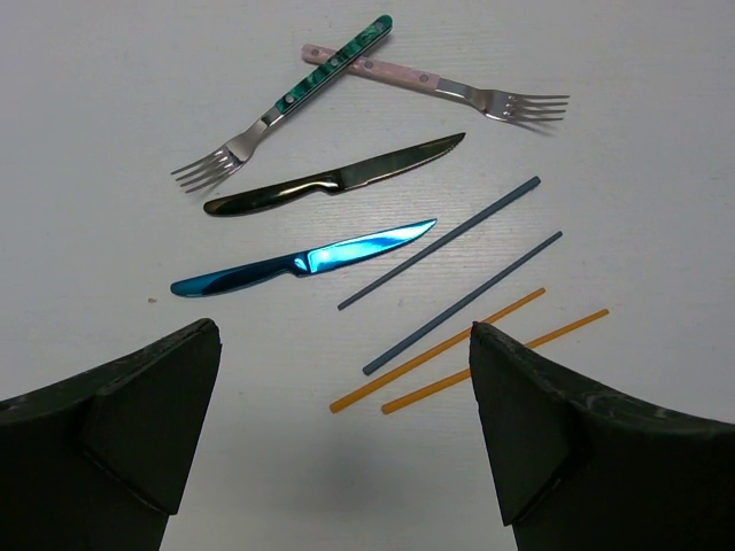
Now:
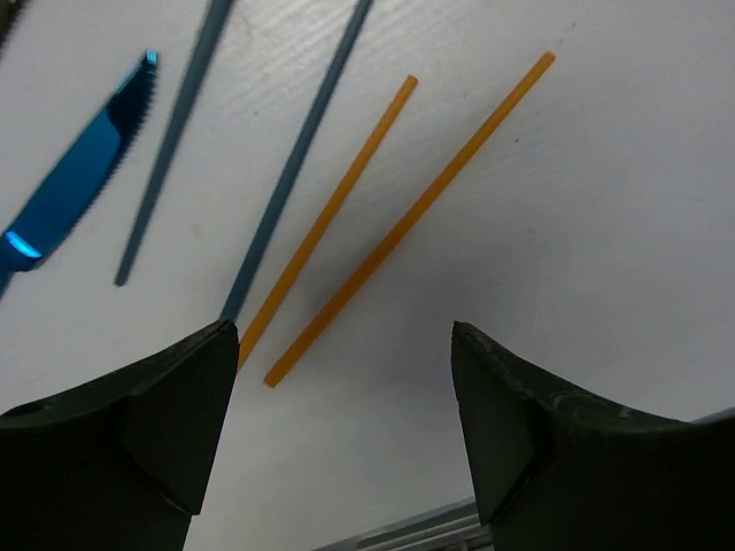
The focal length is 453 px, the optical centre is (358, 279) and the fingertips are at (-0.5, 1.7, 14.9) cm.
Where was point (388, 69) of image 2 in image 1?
[534, 280]
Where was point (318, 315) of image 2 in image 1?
[435, 383]
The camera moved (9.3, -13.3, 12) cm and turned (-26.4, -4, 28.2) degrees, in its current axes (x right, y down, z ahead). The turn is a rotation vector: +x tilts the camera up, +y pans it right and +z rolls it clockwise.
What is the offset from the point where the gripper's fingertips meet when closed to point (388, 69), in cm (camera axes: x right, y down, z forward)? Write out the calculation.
Match in image 1: (534, 280)
Lens distortion: small
Without the rotation = (534, 280) rotated by (26.4, 4, -28.2) degrees = (521, -55)
Disparity in x = 521 − 388 = 133 px
Pixels from centre = 521 − 358 = 163 px
Depth = (focal length × move right − pixels from centre × move ahead) / disparity = (453 × 9.3 − 163 × 12) / 133 = (4212.9 − 1956) / 133 = 2256.9 / 133 = 17.0 cm
Right of the camera = (x − centre x) × depth / focal length = (388 − 358) × 17.0 / 453 = 1.1 cm
Down from the camera = (y − centre y) × depth / focal length = (69 − 279) × 17.0 / 453 = -7.9 cm
Offset = (right, down, depth) − fingertips = (1.1, -7.9, 17.0) − (-0.5, 1.7, 14.9) = (1.6, -9.6, 2.1) cm
If I closed now, would that point be between the fingertips? no
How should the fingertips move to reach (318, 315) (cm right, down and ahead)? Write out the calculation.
Match in image 1: (435, 383)
Lens distortion: small
Without the rotation = (435, 383) rotated by (26.4, 4, -28.2) degrees = (459, 119)
Disparity in y = 119 − 315 = -196 px
Pixels from centre = 119 − 279 = -160 px
Depth = (focal length × move down − pixels from centre × move ahead) / disparity = (453 × (-13.3) − (-160) × 12) / (-196) = (-6024.9 − (-1920)) / (-196) = -4104.9 / (-196) = 20.9 cm
Right of the camera = (x − centre x) × depth / focal length = (318 − 358) × 20.9 / 453 = -1.8 cm
Down from the camera = (y − centre y) × depth / focal length = (315 − 279) × 20.9 / 453 = 1.7 cm
Offset = (right, down, depth) − fingertips = (-1.8, 1.7, 20.9) − (-0.5, 1.7, 14.9) = (-1.3, 0.0, 6.0) cm
If I closed now, would that point be between the fingertips? no
